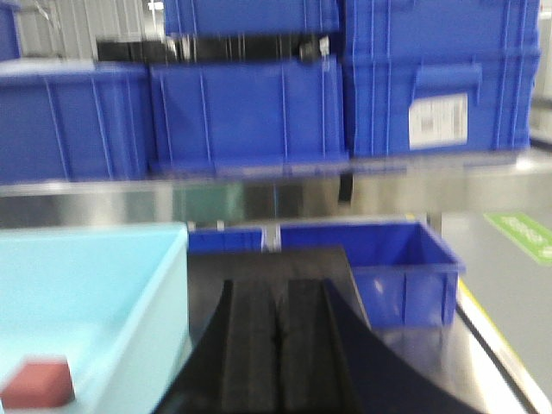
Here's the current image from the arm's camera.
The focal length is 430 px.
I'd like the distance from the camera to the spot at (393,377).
Roughly 7.6 cm from the viewpoint.
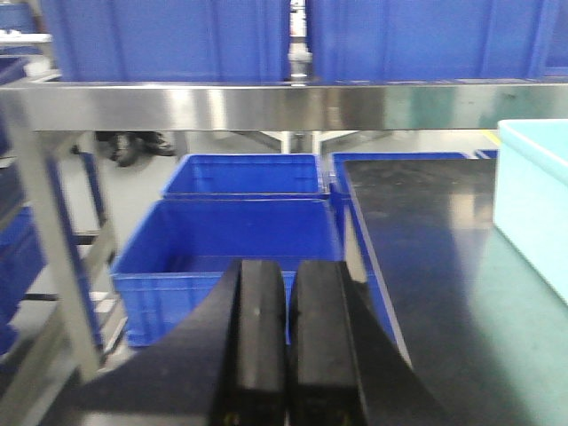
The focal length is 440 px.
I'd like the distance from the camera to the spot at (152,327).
Roughly 80.8 cm from the viewpoint.
